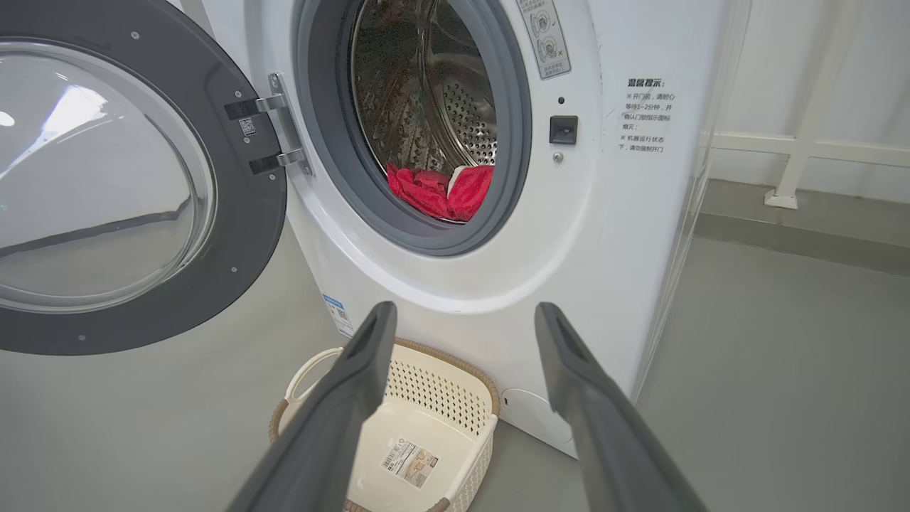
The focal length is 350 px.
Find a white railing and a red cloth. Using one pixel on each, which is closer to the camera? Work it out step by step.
White railing: pixel (800, 146), depth ≈ 73.2 cm
Red cloth: pixel (418, 185), depth ≈ 50.4 cm
Depths: 50.4 < 73.2
Closer: red cloth
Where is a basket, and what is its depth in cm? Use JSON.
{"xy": [424, 445], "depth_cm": 52.2}
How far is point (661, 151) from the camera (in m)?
0.221
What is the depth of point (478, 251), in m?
0.398
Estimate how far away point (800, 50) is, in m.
0.677
